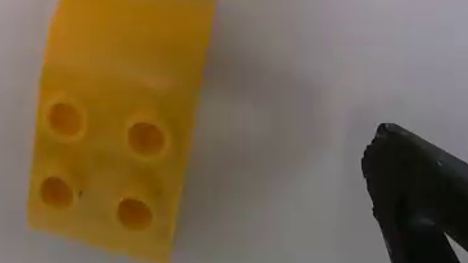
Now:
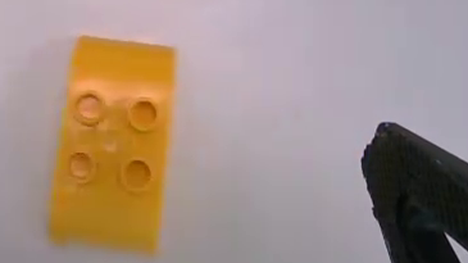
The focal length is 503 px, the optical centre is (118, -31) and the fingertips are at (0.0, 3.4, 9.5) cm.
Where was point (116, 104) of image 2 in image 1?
[112, 102]
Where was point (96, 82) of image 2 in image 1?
[86, 69]
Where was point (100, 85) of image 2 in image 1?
[91, 73]
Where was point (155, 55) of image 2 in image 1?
[179, 12]
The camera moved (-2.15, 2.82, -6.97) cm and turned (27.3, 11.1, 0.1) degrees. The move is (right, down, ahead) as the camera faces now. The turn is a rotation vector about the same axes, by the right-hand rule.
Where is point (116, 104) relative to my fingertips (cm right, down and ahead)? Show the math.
Match in image 1: (112, 102)
Lens distortion: small
Without the rotation = (112, 102) rotated by (-27.3, -11.1, -0.1) degrees = (-6, 433)
Parallax in y = 433 − 104 = 329 px
Pixels from centre = 433 − (-31) = 464 px
Depth = (focal length × move down − pixels from centre × move ahead) ÷ parallax = (503 × 2.82 − 464 × (-6.97)) ÷ 329 = (1418.46 − (-3234.08)) ÷ 329 = 4652.54 ÷ 329 = 14.1 cm
Right of the camera = (x − centre x) × depth ÷ focal length = (116 − 118) × 14.1 ÷ 503 = -0.1 cm
Down from the camera = (y − centre y) × depth ÷ focal length = (104 − (-31)) × 14.1 ÷ 503 = 3.8 cm
From the fingertips = (right, down, depth) − fingertips = (-0.1, 3.8, 14.1) − (0.0, 3.4, 9.5) = (-0.1, 0.4, 4.6) cm
If I closed now, would that point be between the fingertips? no
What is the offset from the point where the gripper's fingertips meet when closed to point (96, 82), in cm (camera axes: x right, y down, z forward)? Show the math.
Match in image 1: (86, 69)
Lens distortion: small
Without the rotation = (86, 69) rotated by (-27.3, -11.1, -0.1) degrees = (-38, 381)
Parallax in y = 381 − 82 = 299 px
Pixels from centre = 381 − (-31) = 412 px
Depth = (focal length × move down − pixels from centre × move ahead) ÷ parallax = (503 × 2.82 − 412 × (-6.97)) ÷ 299 = (1418.46 − (-2871.64)) ÷ 299 = 4290.1 ÷ 299 = 14.3 cm
Right of the camera = (x − centre x) × depth ÷ focal length = (96 − 118) × 14.3 ÷ 503 = -0.6 cm
Down from the camera = (y − centre y) × depth ÷ focal length = (82 − (-31)) × 14.3 ÷ 503 = 3.2 cm
From the fingertips = (right, down, depth) − fingertips = (-0.6, 3.2, 14.3) − (0.0, 3.4, 9.5) = (-0.6, -0.2, 4.8) cm
If I closed now, would that point be between the fingertips? no
